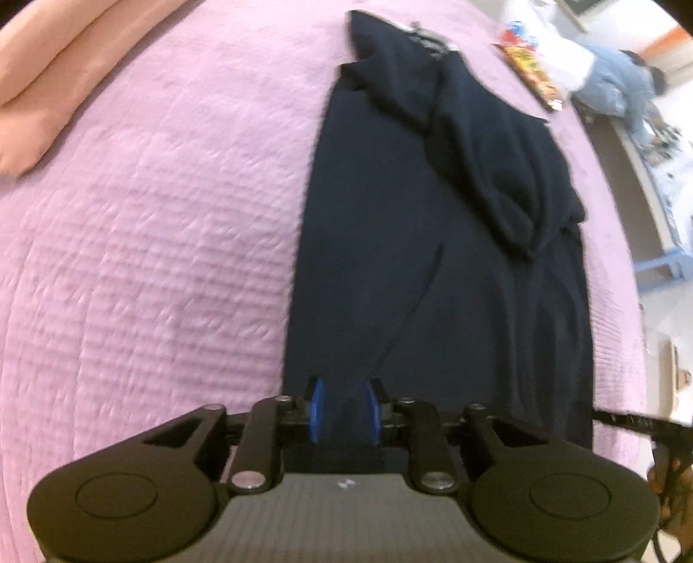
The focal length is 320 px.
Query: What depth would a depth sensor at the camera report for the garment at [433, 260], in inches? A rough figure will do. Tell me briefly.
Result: Approximately 11 in.
